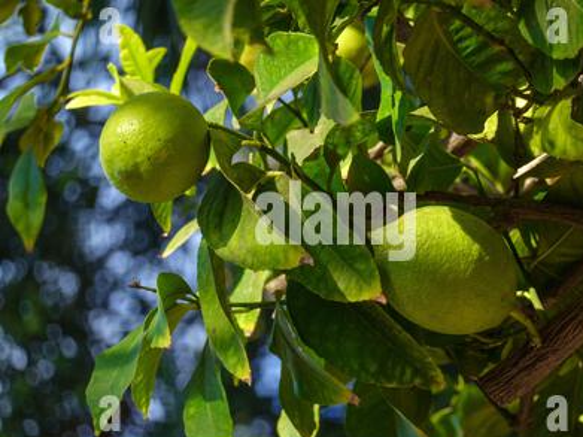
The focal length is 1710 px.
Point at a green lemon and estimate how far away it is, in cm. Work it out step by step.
Position in the image: (449, 272)
Opposite edges: (373, 231), (512, 307)
Size in the image = sqrt((512 - 373)^2 + (307 - 231)^2) = 158 px
Real size ≈ 7.6 cm
Depth = focal length * real size / size in the image = 1710 * 7.6 / 158 = 82.3 cm
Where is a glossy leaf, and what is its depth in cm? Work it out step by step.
Position in the image: (361, 342)
Opposite edges: (287, 300), (443, 385)
Size in the image = sqrt((443 - 287)^2 + (385 - 300)^2) = 178 px
Real size ≈ 8.7 cm
Depth = focal length * real size / size in the image = 1710 * 8.7 / 178 = 83.6 cm
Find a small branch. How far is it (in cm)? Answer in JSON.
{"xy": [530, 212], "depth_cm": 91.3}
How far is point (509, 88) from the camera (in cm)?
84.2
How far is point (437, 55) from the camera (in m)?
0.817
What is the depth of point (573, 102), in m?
0.823
